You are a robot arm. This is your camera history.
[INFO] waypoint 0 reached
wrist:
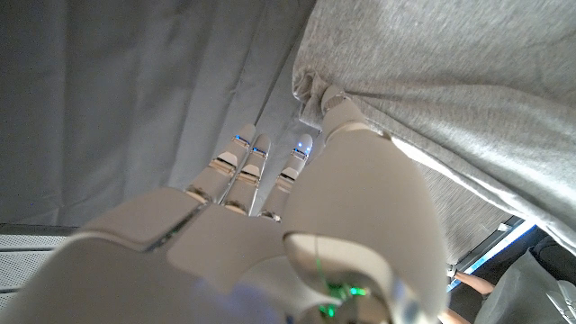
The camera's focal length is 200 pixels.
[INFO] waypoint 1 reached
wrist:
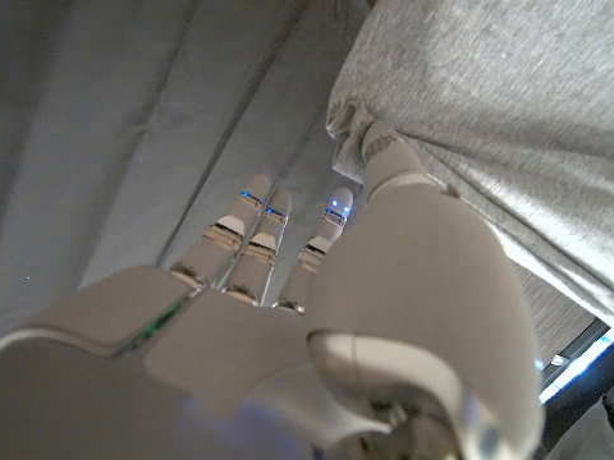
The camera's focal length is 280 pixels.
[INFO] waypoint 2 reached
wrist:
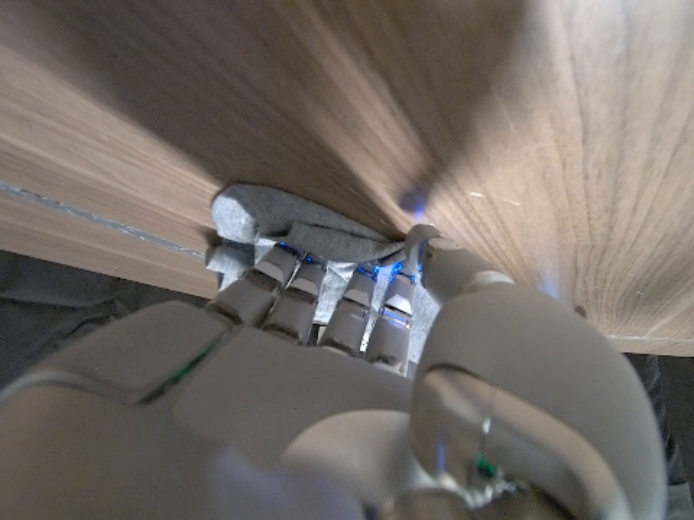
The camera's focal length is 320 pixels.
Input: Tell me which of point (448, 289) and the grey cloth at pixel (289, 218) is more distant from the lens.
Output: The grey cloth at pixel (289, 218).
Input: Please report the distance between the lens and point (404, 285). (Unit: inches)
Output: ~5.6 in.
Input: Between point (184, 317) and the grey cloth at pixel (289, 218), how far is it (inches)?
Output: ~2.5 in.
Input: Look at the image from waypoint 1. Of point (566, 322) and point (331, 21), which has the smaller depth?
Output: Point (331, 21).
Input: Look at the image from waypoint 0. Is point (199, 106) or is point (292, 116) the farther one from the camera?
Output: Point (292, 116).
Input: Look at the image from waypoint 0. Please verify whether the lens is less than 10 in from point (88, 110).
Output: No.
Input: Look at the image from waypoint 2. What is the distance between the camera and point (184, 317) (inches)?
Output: ~2.9 in.
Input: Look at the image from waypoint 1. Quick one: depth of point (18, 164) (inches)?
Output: ~11.9 in.
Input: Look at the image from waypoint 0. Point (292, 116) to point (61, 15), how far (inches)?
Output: ~19.2 in.
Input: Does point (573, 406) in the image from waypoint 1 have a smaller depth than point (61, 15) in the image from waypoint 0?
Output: No.
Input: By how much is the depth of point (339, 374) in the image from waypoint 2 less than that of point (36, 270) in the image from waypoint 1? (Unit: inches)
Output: 11.3 in.
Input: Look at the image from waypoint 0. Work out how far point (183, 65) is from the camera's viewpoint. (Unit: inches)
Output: ~17.1 in.
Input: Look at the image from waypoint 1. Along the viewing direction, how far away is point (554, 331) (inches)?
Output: ~57.6 in.
